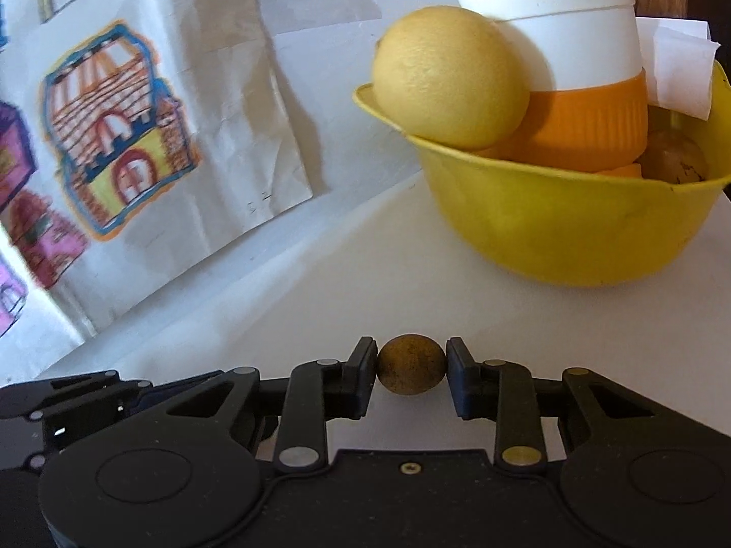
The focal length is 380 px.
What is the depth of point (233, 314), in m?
0.221
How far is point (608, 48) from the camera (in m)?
0.122
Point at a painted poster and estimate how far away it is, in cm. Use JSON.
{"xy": [117, 131], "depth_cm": 14.9}
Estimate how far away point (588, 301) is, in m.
0.185
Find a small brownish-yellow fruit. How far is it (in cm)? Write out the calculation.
Pixel: (410, 365)
Opposite edges: (411, 334), (411, 395)
Size in pixels = 395 - 334 = 61 px
Real size ≈ 2.2 cm
Depth = focal length × real size / size in pixels = 380 × 2.2 / 61 = 13.7 cm
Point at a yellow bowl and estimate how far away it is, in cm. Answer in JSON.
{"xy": [552, 225], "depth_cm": 13.7}
